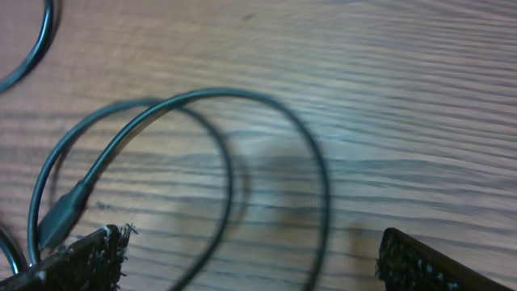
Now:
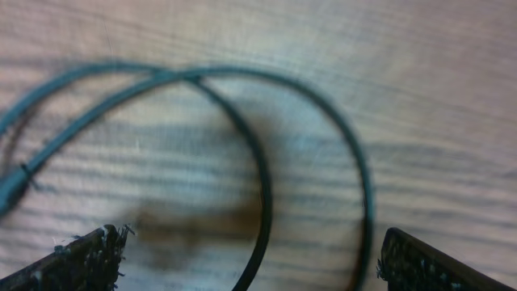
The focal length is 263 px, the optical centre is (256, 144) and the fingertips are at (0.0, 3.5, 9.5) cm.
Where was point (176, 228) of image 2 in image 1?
[202, 235]
